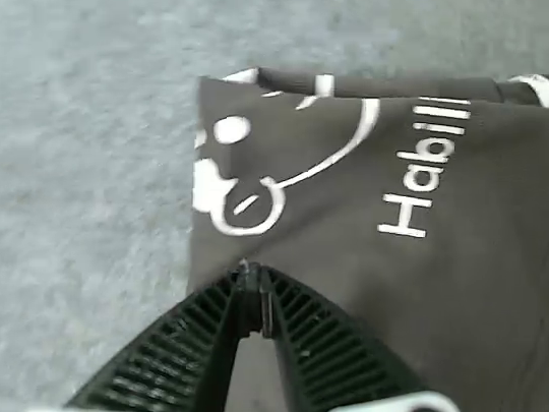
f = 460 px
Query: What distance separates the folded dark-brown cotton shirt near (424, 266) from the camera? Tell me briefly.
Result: 193 millimeters.
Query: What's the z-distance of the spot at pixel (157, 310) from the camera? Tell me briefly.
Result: About 221 millimeters.
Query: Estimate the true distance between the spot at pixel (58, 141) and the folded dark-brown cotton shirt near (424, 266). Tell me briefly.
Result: Straight line: 168 millimeters.
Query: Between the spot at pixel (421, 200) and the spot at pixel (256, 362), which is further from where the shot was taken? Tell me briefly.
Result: The spot at pixel (256, 362), it's more distant.
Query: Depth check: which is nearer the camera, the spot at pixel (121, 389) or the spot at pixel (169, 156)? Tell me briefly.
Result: Should be the spot at pixel (121, 389).
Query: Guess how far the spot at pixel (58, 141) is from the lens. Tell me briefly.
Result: Maybe 208 millimeters.
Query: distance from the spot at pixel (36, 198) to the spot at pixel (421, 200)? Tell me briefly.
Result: It's about 170 millimeters.
